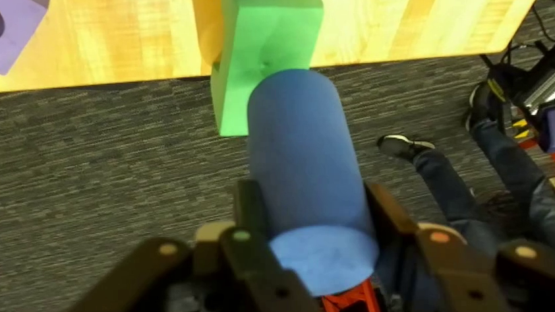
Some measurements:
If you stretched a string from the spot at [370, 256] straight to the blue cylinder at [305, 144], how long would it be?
0.04 m
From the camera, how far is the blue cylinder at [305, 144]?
0.17 m
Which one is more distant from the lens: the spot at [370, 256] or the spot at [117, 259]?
The spot at [117, 259]
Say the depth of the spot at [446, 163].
2.47 m
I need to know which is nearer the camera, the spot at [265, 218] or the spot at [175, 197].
The spot at [265, 218]
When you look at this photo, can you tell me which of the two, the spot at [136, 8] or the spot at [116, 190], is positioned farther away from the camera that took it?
The spot at [116, 190]
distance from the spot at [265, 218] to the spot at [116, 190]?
2.42 m
